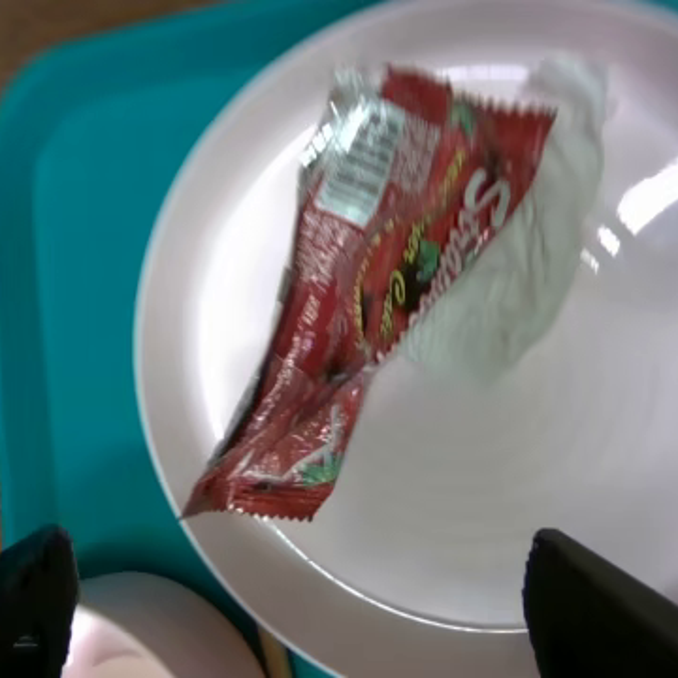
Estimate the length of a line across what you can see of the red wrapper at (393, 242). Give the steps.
True span ≈ 12.8 cm
Opposite edges: (298, 519), (447, 86)
Span in pixels = √((447 - 298)² + (519 - 86)²) = 458 px
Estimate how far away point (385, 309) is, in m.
0.146
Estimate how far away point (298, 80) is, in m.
0.166
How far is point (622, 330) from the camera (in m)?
0.154
